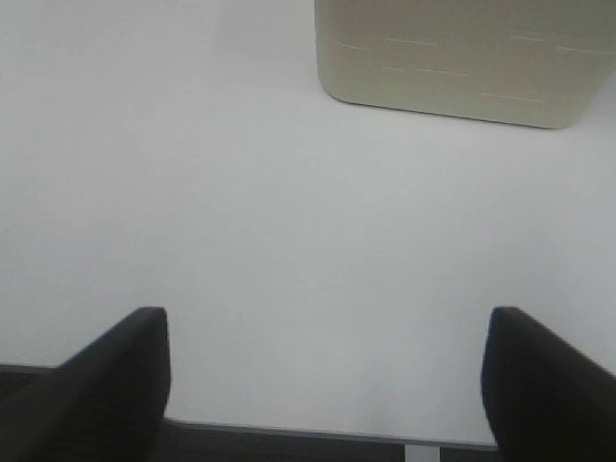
The direct distance between the bare white table at <249, 197> and pixel <209, 434> works out to 15.2 centimeters.
The photo places the bare white table at <249, 197> at a depth of 39.0 centimeters.
As far as I can tell, pixel <92, 377> is 8.9 centimeters from the camera.
The distance between the lens and pixel <365, 220> is 38.1 centimeters.
From where the picture was taken, the beige basket at <485, 27> is about 33.0 centimeters away.
The real-world distance between pixel <595, 37> and the beige basket at <485, 27> is approximately 6.3 centimeters.
Pixel <562, 115> is more remote from the camera than pixel <595, 37> by 7.5 centimeters.
Relative to the camera, pixel <431, 367> sits at a depth of 33.1 centimeters.
